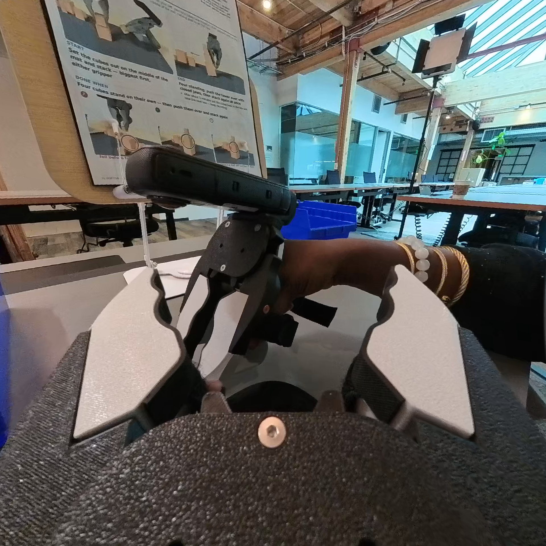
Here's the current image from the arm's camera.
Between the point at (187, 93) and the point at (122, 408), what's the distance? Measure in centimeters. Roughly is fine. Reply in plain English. The direct distance between the point at (187, 93) and the point at (122, 408) works out to 45 centimeters.
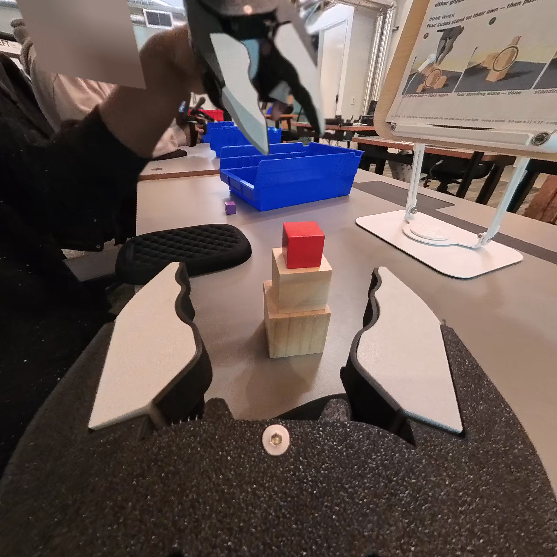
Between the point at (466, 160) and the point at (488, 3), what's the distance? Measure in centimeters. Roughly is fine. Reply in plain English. The direct distance between the point at (466, 160) and the point at (488, 3) works out to 161 centimeters.
